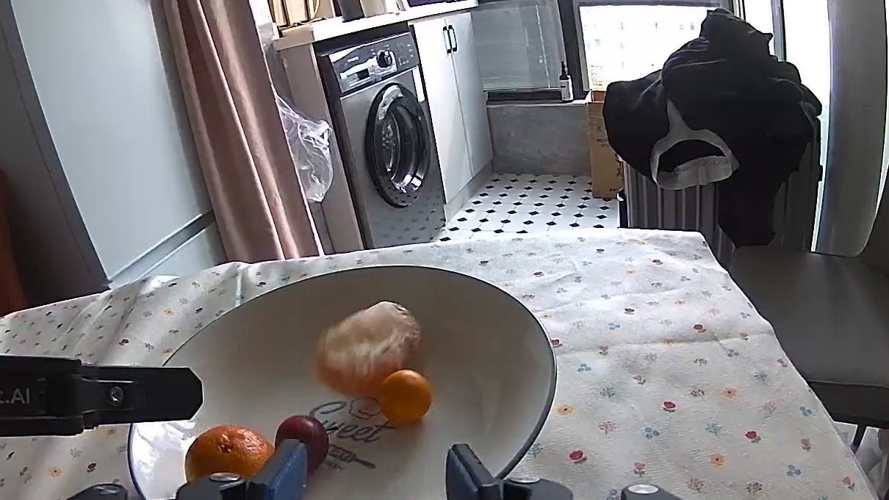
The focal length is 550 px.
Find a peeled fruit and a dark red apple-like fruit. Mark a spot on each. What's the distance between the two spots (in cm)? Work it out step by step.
Peeled fruit: pixel (372, 343), depth ~ 27.3 cm
Dark red apple-like fruit: pixel (298, 423), depth ~ 24.7 cm
Difference in the image plane ~ 4.9 cm
Depth difference = 27.3 - 24.7 = 2.6 cm
Straight-line distance = sqrt(difference in the image plane**2 + depth difference**2) = sqrt(4.9**2 + 2.6**2) = 5.5 cm
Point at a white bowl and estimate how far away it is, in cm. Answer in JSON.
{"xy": [486, 356], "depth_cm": 27.1}
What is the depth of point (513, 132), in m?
2.548
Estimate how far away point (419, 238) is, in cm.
202.8
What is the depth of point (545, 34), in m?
2.313
